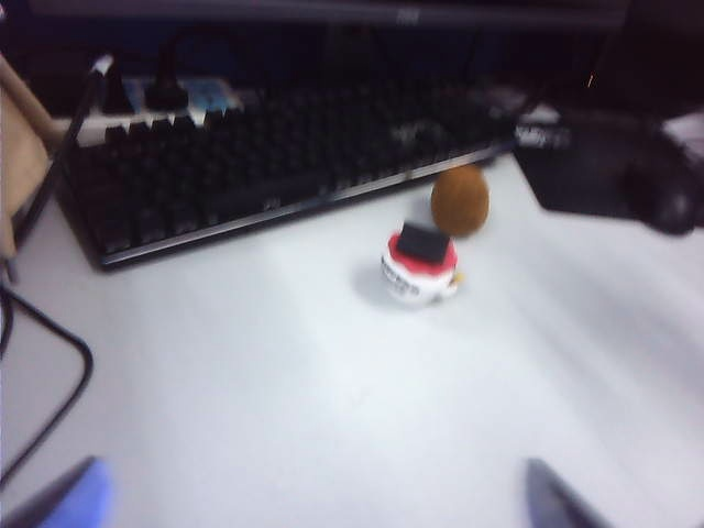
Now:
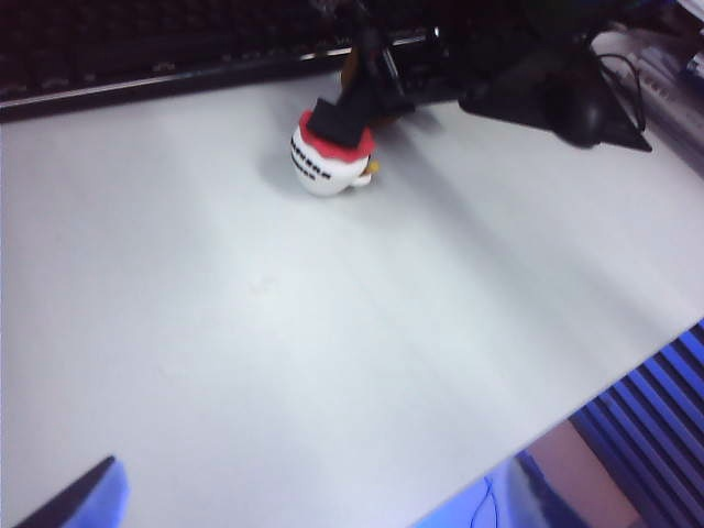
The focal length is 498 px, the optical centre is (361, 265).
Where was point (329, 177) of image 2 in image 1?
[417, 290]
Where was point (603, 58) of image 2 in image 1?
[688, 142]
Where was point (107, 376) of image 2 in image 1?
[228, 490]
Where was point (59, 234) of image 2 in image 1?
[189, 358]
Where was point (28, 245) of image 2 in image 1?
[164, 369]
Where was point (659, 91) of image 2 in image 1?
out of view
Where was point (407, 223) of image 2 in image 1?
[496, 328]
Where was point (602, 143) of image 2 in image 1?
[696, 230]
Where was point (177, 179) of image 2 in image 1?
[284, 301]
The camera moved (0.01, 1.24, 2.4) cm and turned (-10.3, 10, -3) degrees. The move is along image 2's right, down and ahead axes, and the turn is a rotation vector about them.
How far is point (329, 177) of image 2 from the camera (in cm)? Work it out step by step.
Match in image 1: (417, 290)
Lens distortion: small
With the camera's turn undone = (417, 290) rotated by (10.3, -10, 3) degrees = (331, 201)
Parallax in y = 201 - 177 = 24 px
Pixels from centre = 201 - 265 = -64 px
Depth = (focal length · move down - pixels from centre · move ahead) / parallax = (498 · 1.24 - (-64) · 2.4) / 24 = (617.52 - (-153.6)) / 24 = 771.12 / 24 = 32.1 cm
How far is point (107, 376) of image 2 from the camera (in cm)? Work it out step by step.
Match in image 1: (228, 490)
Lens distortion: small
With the camera's turn undone = (228, 490) rotated by (10.3, -10, 3) degrees = (131, 390)
Parallax in x = 131 - 107 = 24 px
Pixels from centre = 131 - 361 = -230 px
Depth = (focal length · move right - pixels from centre · move ahead) / parallax = (498 · 0.01 - (-230) · 2.4) / 24 = (4.98 - (-552)) / 24 = 556.98 / 24 = 23.2 cm
